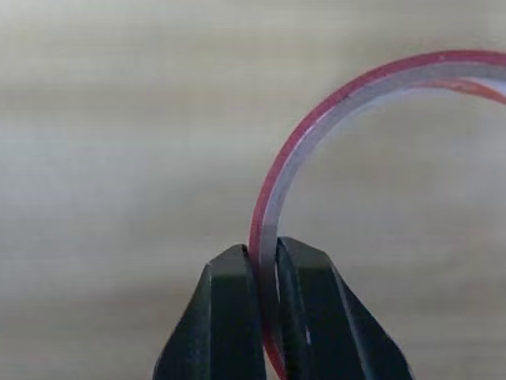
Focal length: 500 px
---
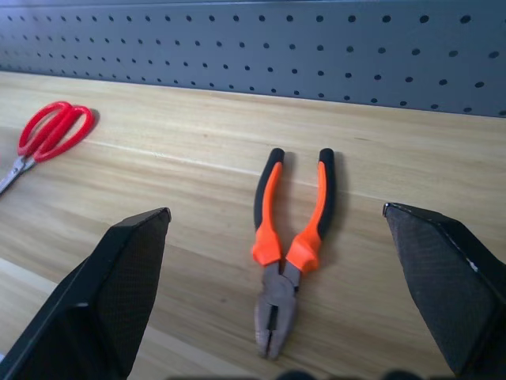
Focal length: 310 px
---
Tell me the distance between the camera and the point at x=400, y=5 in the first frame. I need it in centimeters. 13.4 centimetres from the camera.
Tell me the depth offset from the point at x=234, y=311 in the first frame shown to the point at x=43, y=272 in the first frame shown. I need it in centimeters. Just about 5.3 centimetres.
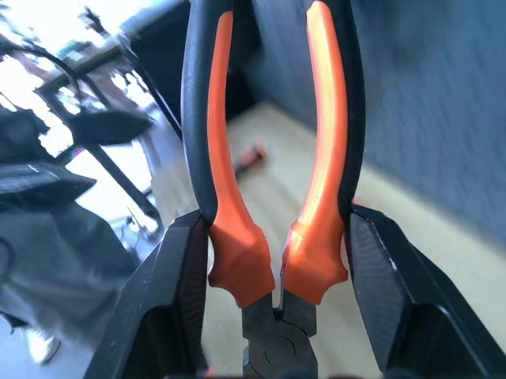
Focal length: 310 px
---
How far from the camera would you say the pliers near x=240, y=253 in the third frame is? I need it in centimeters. I'd estimate 8.9 centimetres.
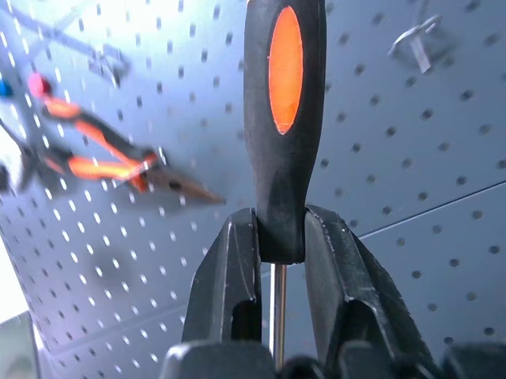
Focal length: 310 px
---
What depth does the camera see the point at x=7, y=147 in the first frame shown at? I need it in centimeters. Estimated at 12.9 centimetres.
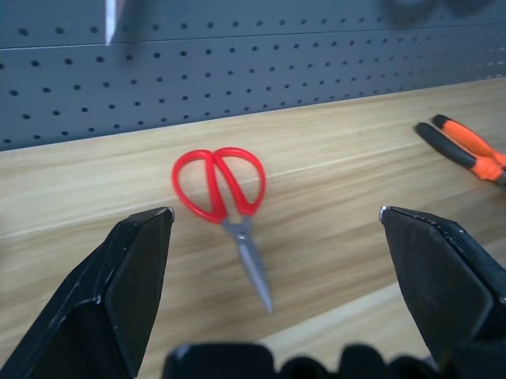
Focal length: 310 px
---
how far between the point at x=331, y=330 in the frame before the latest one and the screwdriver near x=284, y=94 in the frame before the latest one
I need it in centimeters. Looks like 6.0 centimetres.
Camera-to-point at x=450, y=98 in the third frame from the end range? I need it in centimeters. Roughly 24.4 centimetres from the viewpoint.
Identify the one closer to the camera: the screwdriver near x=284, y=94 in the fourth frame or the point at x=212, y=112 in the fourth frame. It's the screwdriver near x=284, y=94 in the fourth frame.
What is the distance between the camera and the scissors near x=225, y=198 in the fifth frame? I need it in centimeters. Somewhere near 28.5 centimetres.
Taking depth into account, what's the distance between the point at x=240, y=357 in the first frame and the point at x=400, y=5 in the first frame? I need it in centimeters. Close to 10.7 centimetres.
